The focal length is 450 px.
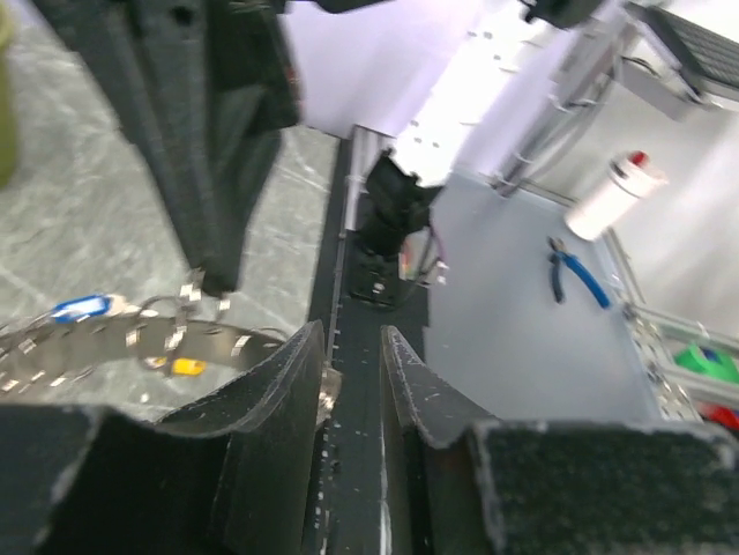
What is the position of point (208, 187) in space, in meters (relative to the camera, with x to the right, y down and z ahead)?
(-0.049, -0.028, 0.137)

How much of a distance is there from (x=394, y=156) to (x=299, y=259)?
17.5 cm

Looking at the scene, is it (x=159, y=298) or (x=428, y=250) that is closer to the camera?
(x=159, y=298)

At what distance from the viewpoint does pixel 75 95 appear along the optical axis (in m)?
0.608

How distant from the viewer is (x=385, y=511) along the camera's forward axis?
0.421 m

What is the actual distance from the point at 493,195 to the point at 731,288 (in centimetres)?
91.3

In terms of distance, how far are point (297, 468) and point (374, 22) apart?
0.724 m

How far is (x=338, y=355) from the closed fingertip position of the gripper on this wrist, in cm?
36.7

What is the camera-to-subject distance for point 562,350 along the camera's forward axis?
65.4 centimetres

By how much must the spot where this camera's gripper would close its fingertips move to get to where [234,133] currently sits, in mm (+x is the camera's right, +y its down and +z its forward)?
(-41, -69, 8)

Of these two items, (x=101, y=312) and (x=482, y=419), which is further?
(x=101, y=312)

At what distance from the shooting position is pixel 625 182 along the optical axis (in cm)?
76.9

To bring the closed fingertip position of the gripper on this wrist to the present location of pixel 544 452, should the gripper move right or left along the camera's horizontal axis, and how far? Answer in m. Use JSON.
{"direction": "right", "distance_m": 0.019}

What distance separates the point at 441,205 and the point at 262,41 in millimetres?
621

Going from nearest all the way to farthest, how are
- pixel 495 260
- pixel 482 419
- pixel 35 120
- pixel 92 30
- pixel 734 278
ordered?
pixel 482 419 < pixel 92 30 < pixel 35 120 < pixel 495 260 < pixel 734 278

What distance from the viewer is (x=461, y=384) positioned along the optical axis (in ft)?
1.792

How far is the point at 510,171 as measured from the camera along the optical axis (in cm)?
83.5

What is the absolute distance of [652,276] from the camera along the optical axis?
1.222 meters

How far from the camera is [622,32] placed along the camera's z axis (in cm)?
64.0

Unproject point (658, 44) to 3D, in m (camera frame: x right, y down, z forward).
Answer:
(0.349, -0.283, 0.536)

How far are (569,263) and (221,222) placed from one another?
75.0cm

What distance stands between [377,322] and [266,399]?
0.473m

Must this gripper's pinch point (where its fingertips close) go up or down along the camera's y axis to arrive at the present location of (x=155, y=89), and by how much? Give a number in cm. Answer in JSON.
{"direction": "up", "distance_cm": 7.4}

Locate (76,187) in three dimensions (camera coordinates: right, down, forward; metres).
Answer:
(-0.337, -0.107, 0.518)

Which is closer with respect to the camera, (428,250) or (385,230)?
(385,230)

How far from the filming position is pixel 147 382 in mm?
416

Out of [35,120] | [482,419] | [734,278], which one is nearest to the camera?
[482,419]
